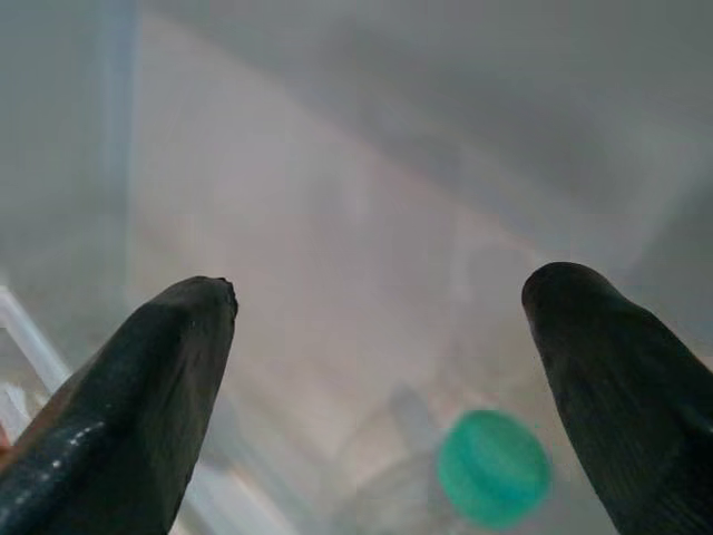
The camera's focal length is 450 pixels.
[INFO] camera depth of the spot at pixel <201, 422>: 0.082 m
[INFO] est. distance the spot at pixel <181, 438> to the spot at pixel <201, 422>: 0.010 m
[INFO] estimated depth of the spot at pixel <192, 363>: 0.073 m
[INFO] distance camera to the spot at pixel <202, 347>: 0.078 m
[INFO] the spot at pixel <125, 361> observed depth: 0.062 m
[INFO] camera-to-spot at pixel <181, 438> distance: 0.072 m
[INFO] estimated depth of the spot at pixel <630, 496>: 0.068 m
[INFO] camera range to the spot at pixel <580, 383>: 0.078 m
